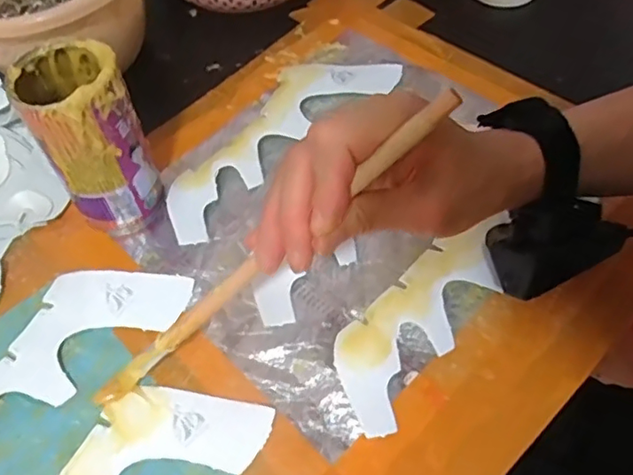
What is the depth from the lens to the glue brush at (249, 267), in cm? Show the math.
Edges: (95, 404), (455, 93)
Actual size across the line of sight ≈ 23.7 cm
Size in pixels = √((455 - 95)² + (404 - 93)²) = 476 px
Focal length ≈ 580 px
Depth = focal length · actual size / size in pixels = 580 · 23.7 / 476 = 28.9 cm
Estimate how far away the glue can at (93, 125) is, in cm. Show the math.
Edges: (47, 44), (138, 229)
Actual size across the line of sight ≈ 13.8 cm
Size in pixels = √((138 - 47)² + (229 - 44)²) = 206 px
Depth = focal length · actual size / size in pixels = 580 · 13.8 / 206 = 38.9 cm
